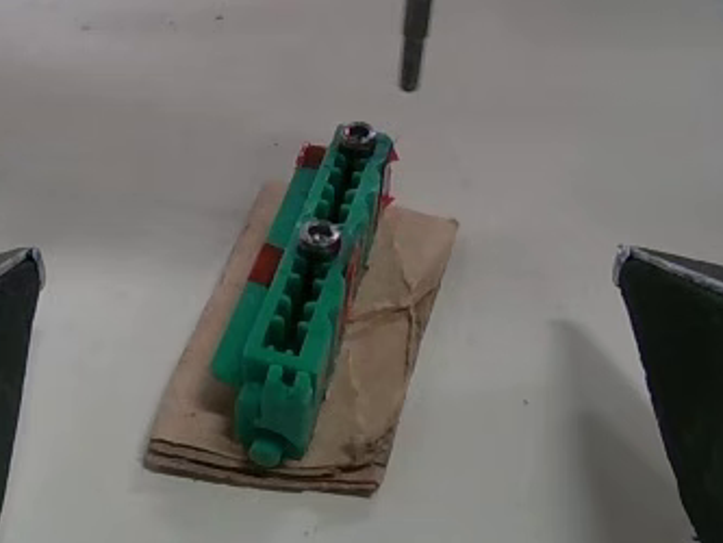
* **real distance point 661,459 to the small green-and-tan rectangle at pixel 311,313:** 4.5 centimeters
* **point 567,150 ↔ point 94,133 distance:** 8.0 centimeters
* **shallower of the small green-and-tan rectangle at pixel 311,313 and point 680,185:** The small green-and-tan rectangle at pixel 311,313
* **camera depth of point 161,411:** 10.2 centimeters
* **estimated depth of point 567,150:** 14.7 centimeters
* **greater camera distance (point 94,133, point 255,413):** Point 94,133
